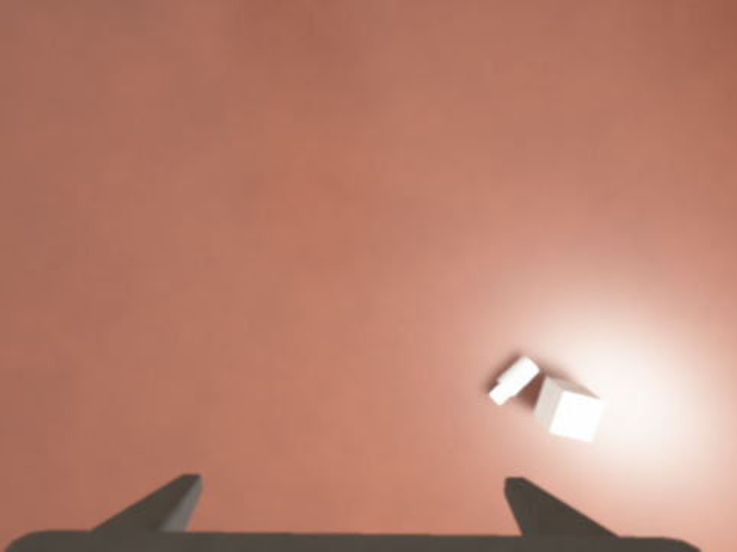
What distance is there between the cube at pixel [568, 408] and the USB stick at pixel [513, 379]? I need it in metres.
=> Between the cube at pixel [568, 408] and the USB stick at pixel [513, 379], the distance is 0.042 m.
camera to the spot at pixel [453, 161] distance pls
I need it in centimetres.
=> The camera sees the spot at pixel [453, 161] at a depth of 39.4 cm.
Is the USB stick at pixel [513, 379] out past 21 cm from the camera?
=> yes
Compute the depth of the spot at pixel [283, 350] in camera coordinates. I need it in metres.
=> From the viewpoint of this photo, the spot at pixel [283, 350] is 0.408 m away.
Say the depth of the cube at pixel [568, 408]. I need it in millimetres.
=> The cube at pixel [568, 408] sits 402 mm from the camera.
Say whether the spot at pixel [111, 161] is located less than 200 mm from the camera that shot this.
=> no
